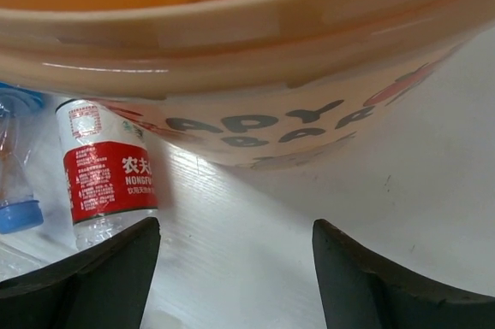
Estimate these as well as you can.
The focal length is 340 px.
Q1. From the camera's view, which side of the gripper, left or right, is the same side the bottle at column 105, row 155 is on?
A1. left

Q2. Sorting the image centre and the bottle at column 105, row 155 by x descending, which comes first, the centre or the object?
A2. the centre

